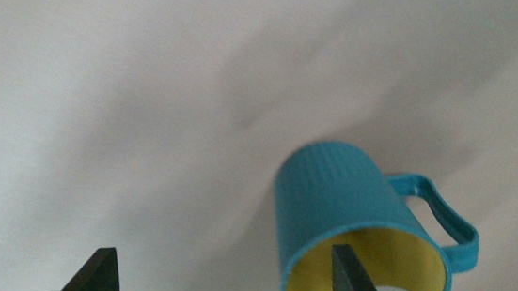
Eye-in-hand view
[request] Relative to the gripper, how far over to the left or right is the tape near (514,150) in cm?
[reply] The camera can't see the tape from here.
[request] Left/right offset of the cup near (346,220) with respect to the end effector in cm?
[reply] Right 5.6 centimeters.
